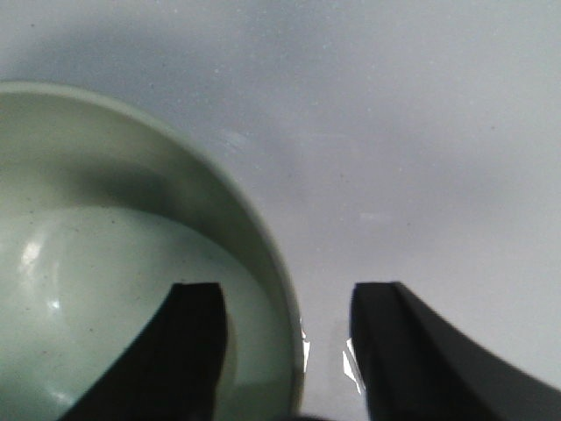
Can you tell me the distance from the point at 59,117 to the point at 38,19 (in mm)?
58

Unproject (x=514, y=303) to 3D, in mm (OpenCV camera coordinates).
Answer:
(84, 36, 155)

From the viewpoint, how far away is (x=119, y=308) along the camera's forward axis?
15.0cm

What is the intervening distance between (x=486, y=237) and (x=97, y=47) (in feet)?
0.499

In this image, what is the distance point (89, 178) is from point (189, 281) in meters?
0.047

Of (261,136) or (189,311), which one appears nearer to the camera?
(189,311)

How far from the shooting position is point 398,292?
4.16 inches

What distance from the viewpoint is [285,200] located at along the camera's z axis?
0.156 metres

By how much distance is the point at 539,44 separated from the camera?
5.72 inches

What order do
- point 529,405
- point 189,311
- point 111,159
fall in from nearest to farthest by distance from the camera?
point 529,405, point 189,311, point 111,159

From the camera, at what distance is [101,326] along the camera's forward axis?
0.152 metres

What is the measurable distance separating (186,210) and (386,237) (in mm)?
71

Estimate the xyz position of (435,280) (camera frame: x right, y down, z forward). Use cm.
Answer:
(5.7, 2.9, 15.6)

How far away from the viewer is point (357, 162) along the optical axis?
6.04 inches

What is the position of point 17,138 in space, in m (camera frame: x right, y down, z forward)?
(-0.071, -0.017, 0.119)

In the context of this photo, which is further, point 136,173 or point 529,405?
point 136,173

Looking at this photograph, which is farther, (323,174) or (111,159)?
(323,174)

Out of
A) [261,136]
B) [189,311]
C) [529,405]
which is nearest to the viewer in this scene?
[529,405]

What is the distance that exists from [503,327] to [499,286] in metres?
0.015

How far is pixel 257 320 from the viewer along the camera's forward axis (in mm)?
152

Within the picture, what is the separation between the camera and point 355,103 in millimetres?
151

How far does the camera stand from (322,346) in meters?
0.161

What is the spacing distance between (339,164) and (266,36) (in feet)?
0.168
